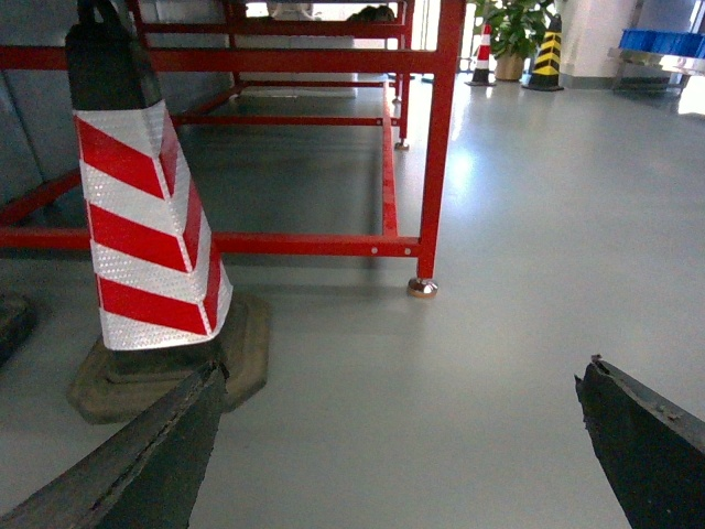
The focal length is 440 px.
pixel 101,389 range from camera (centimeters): 82.5
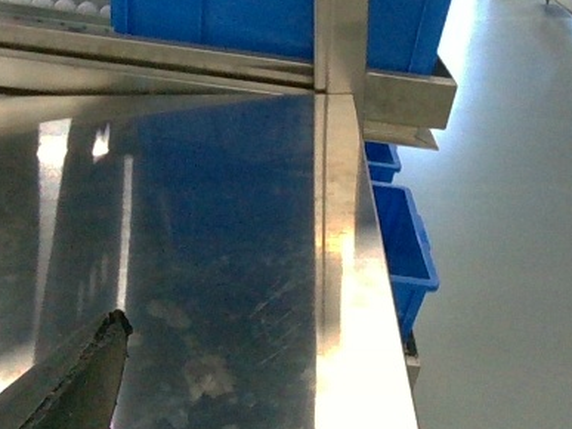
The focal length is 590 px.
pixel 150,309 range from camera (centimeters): 42.1
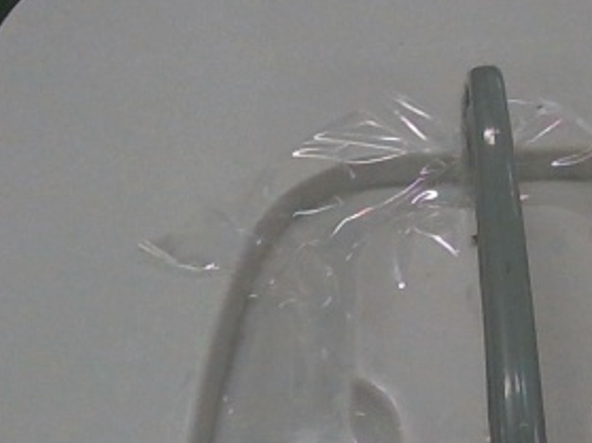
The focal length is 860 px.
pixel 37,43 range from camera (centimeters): 20.5
